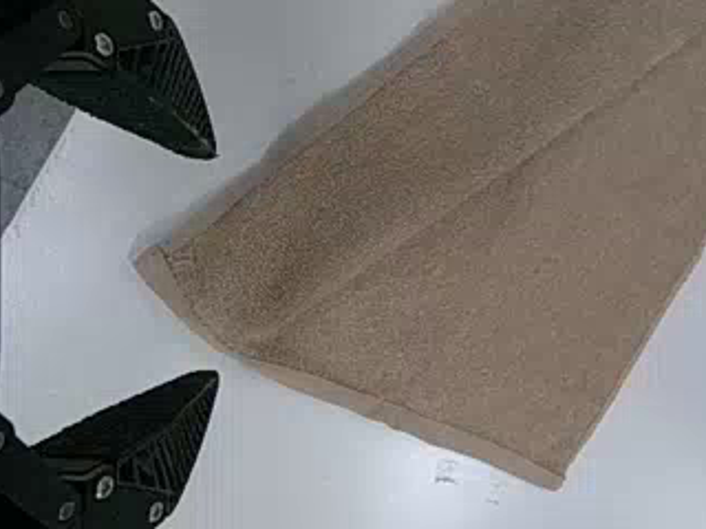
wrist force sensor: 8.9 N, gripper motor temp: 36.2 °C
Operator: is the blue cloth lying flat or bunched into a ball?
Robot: The cloth is brown, not blue, and it's spread out with a ridge along it rather than balled up.
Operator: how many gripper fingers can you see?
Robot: Two gripper fingers are visible.
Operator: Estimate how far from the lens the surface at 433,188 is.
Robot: 0.273 m
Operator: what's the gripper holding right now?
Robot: Nothing, the jaws are open and empty.
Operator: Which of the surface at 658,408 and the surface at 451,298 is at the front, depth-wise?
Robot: the surface at 451,298
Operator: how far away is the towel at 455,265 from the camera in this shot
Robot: 0.289 m
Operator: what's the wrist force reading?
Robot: 8.9 N
